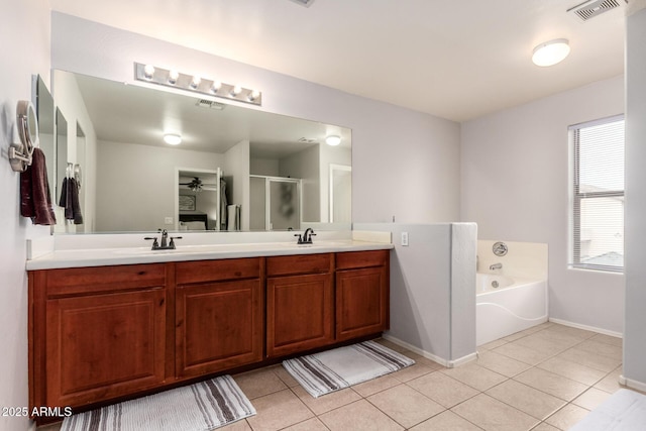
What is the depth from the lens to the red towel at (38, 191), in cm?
148.8
